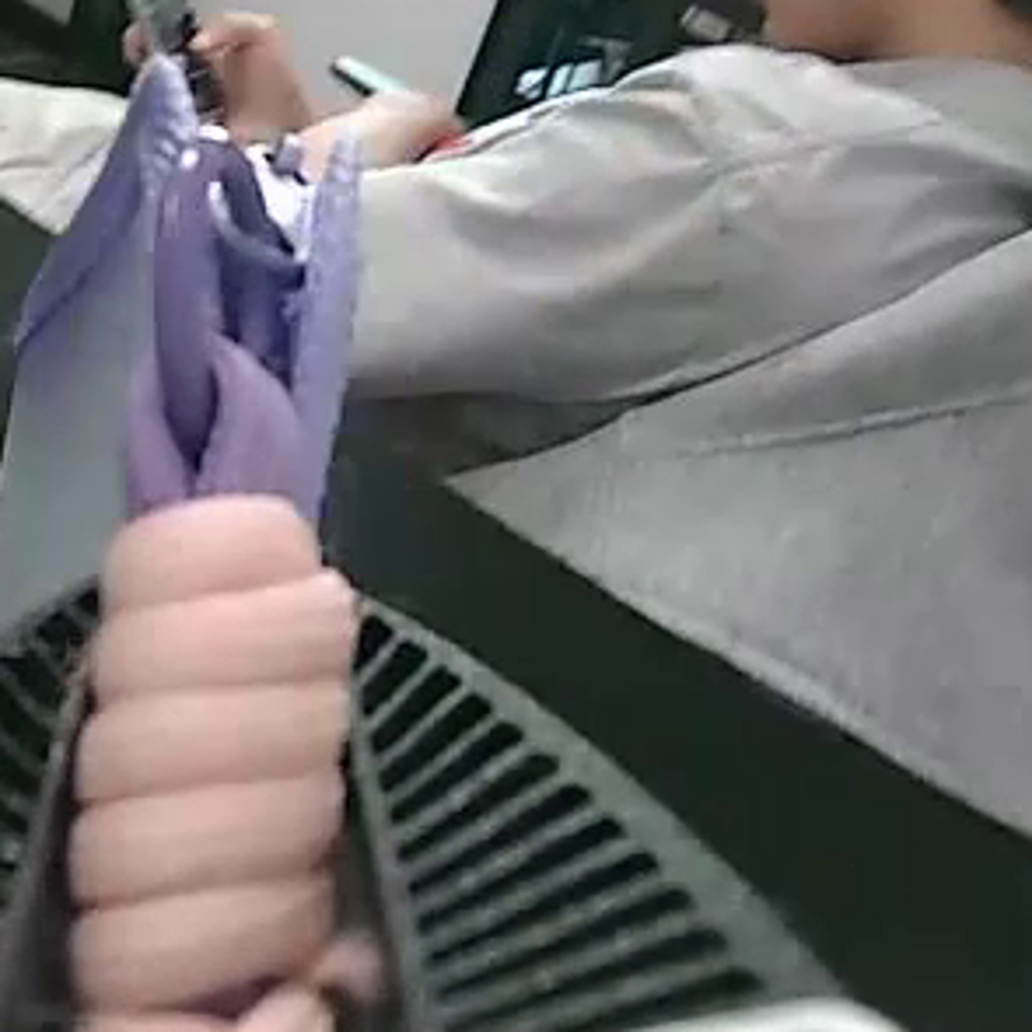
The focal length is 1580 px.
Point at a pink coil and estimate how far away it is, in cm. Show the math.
Pixel: (204, 830)
Endpoints: (73, 848), (338, 837)
Size in the image = sqrt((338 - 73)^2 + (848 - 837)^2) = 265 px
Actual size ≈ 1.8 cm
Distance from the camera = focal length * actual size / size in the image = 1580 * 1.8 / 265 = 10.7 cm
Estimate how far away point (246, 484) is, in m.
0.120
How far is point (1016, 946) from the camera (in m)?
0.448
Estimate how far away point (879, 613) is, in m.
0.609
